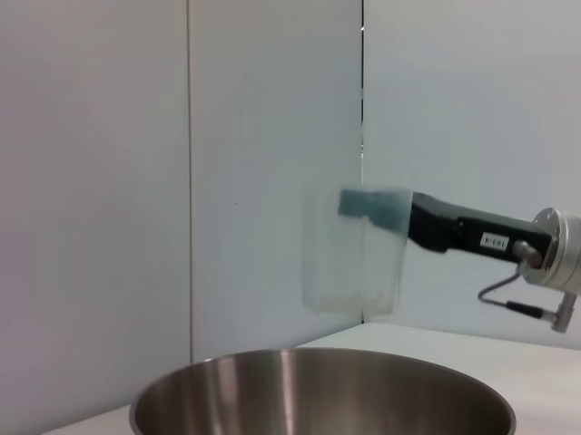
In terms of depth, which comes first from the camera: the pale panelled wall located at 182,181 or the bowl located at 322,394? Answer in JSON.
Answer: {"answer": "bowl"}
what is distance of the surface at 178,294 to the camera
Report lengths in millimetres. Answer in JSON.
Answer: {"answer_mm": 630}
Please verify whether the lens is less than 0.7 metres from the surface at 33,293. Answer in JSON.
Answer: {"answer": true}
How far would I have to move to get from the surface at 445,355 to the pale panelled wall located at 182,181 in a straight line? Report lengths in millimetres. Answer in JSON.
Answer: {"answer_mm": 421}
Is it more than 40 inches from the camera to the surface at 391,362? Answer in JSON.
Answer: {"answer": false}
